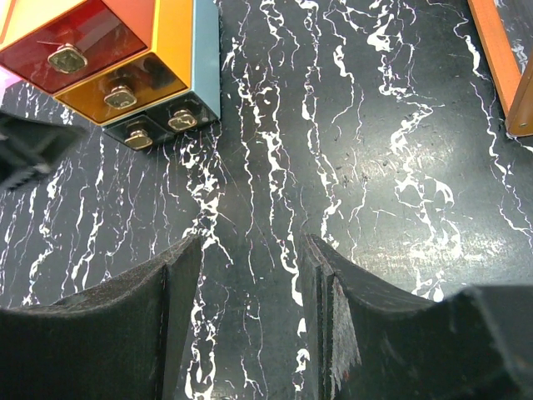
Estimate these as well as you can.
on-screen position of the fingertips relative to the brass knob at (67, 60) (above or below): below
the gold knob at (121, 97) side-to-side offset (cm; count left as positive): 16.9
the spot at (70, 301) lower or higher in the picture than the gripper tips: lower
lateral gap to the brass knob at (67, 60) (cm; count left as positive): 20.2
